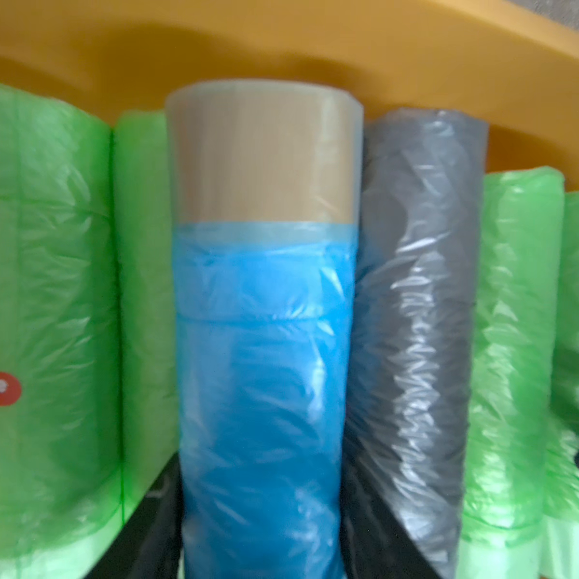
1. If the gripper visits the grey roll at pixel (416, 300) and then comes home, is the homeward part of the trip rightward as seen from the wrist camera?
No.
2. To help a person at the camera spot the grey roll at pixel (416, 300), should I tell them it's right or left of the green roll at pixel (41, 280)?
Right.
